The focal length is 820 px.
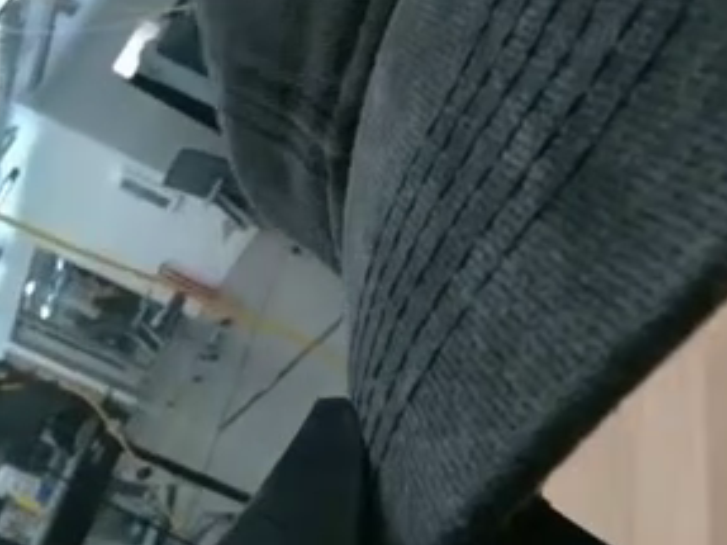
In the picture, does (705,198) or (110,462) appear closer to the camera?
(705,198)

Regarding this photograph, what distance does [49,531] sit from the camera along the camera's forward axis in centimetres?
260.1

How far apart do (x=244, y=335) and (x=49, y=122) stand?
1.396 meters

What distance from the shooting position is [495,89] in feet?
0.289

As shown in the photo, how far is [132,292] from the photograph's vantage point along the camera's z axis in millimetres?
3878

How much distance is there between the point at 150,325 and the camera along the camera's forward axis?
3.859 metres

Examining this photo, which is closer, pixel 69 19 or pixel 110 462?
pixel 110 462

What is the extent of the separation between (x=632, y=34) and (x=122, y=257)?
13.205 feet

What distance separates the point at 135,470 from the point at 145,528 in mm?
587

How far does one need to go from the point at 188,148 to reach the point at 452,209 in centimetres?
411.5

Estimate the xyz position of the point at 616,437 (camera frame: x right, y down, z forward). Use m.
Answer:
(0.150, 0.099, 0.507)

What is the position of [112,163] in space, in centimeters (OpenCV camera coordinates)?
(-123.6, -53.5, 394.0)

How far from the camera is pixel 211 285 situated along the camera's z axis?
158.15 inches

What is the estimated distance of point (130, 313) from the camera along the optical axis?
384.4cm

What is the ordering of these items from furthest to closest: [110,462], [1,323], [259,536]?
[1,323], [110,462], [259,536]

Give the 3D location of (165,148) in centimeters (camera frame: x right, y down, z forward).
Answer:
(-98.9, -61.7, 402.4)

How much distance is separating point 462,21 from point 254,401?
12.767 ft

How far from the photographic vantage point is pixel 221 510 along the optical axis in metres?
3.401

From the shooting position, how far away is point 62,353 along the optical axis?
3.680m

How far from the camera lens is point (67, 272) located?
3780mm

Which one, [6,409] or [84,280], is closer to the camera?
[6,409]

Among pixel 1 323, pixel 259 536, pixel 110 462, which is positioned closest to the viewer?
pixel 259 536

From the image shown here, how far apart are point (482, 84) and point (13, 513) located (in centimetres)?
292.2
